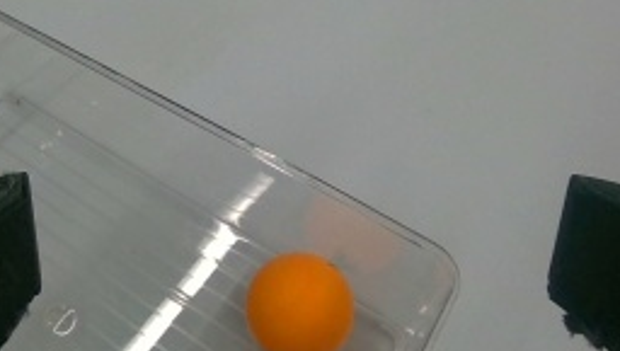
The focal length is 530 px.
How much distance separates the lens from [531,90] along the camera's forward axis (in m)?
0.291

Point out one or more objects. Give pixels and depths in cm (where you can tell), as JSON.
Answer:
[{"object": "orange ball", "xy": [299, 308], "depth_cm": 18.5}, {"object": "clear plastic bin", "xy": [98, 127]}]

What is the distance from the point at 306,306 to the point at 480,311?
85 mm

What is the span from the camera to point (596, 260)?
86 mm

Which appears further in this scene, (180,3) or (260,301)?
(180,3)

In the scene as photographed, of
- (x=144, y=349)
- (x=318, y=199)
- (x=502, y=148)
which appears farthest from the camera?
(x=502, y=148)

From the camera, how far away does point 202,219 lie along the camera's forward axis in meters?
0.249

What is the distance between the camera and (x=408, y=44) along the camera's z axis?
310 mm

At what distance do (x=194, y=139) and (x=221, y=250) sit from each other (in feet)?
0.203

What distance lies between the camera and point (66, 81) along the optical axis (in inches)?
11.61

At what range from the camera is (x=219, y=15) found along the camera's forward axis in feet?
1.073

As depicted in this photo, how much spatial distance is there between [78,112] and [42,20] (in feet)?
0.308

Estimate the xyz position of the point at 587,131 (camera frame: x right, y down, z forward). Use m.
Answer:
(0.136, -0.022, 0.277)

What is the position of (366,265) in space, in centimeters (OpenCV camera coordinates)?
(2.4, 4.0, 24.0)

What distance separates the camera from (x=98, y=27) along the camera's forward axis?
32.3 centimetres

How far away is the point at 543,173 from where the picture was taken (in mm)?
264

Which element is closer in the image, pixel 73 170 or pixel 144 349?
pixel 144 349

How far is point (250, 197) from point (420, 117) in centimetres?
9.9
